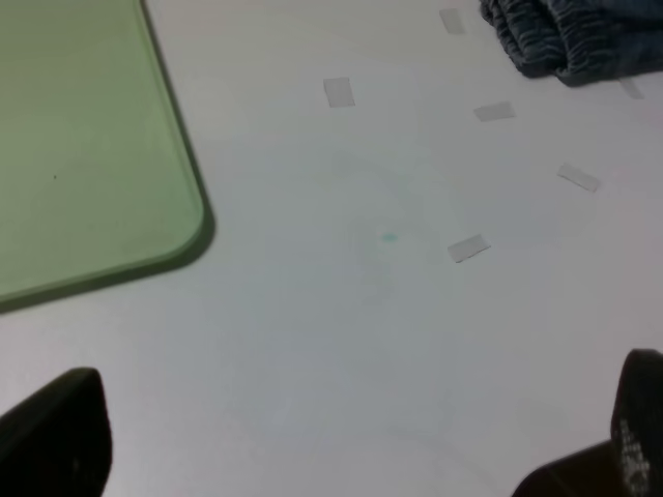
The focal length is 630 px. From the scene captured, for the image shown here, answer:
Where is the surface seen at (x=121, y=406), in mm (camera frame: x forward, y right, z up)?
(344, -113, -87)

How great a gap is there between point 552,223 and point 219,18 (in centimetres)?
30.5

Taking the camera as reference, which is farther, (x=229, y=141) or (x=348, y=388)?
(x=229, y=141)

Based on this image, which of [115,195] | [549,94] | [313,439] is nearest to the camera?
[313,439]

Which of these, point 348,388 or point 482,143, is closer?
point 348,388

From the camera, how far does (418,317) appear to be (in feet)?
1.27

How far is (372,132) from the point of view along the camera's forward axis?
0.46 meters

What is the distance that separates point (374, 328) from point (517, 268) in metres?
0.11

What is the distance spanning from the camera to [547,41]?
493 mm

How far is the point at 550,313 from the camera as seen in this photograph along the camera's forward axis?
1.302 feet

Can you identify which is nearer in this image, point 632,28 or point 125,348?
point 125,348

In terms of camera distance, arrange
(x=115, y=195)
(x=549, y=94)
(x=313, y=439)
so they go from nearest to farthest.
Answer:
1. (x=313, y=439)
2. (x=115, y=195)
3. (x=549, y=94)

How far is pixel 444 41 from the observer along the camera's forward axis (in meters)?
0.52

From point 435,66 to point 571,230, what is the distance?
17.0 cm

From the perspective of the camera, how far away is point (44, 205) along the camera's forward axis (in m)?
0.40

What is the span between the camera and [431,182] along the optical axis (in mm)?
443

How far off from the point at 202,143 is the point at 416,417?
235 mm

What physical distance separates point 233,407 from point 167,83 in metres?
0.25

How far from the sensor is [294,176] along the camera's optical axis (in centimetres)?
43.5

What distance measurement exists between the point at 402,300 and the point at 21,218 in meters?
0.24

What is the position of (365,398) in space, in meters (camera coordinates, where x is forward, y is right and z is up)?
(0.358, 0.019, -0.087)

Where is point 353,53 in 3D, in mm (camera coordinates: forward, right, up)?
(503, 18, 153)

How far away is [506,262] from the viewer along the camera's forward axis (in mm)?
414
